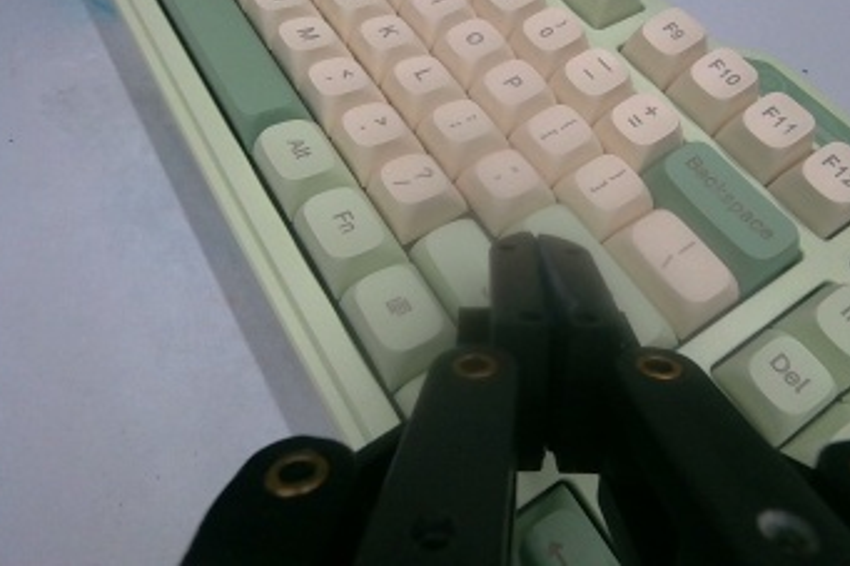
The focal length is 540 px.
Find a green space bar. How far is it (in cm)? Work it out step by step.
Position in the image: (257, 98)
Opposite edges: (195, 62), (251, 28)
Size in the image = √((251 - 195)² + (62 - 28)²) = 66 px
Actual size ≈ 1.7 cm
Distance = focal length · actual size / size in the image = 540 · 1.7 / 66 = 13.9 cm
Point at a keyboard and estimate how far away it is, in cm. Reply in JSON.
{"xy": [427, 110], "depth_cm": 13.5}
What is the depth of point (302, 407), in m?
0.12
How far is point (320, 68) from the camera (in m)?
0.14
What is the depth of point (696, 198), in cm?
12.2
